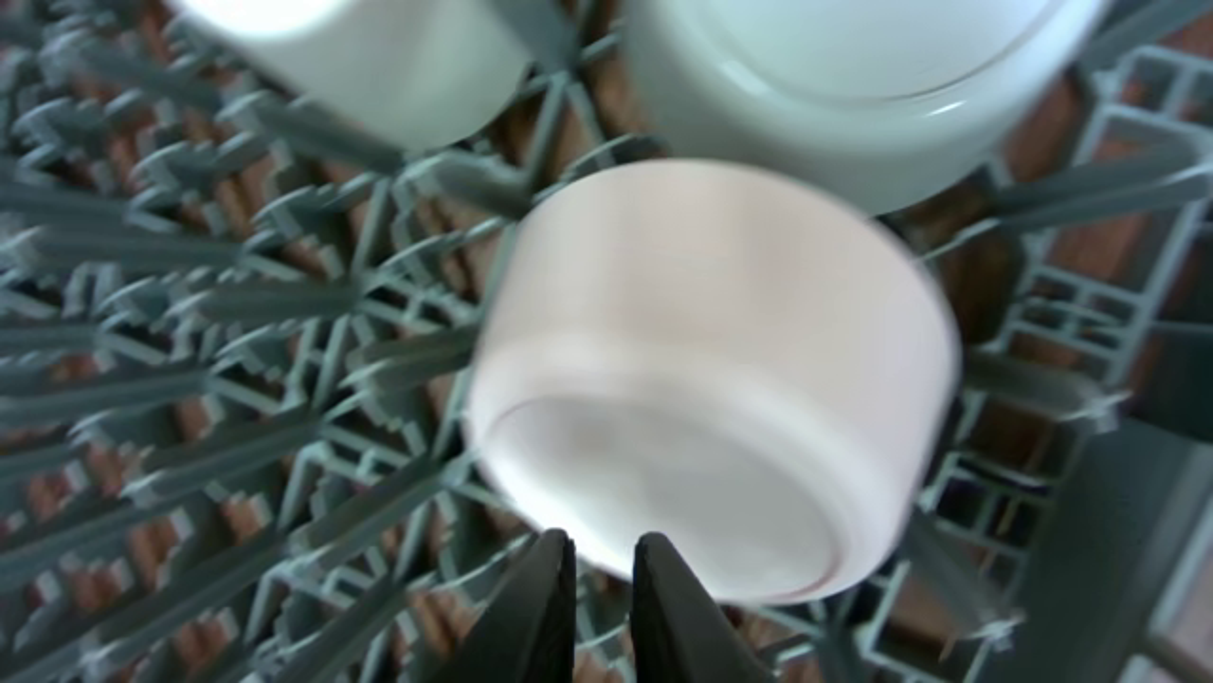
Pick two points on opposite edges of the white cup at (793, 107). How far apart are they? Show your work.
Real size ~ 9.0 cm
Edge pixels: (645, 107), (1030, 107)
Size in the image = 1030 - 645 = 385 px
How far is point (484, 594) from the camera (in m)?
0.24
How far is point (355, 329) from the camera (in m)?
0.23
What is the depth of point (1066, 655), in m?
0.18
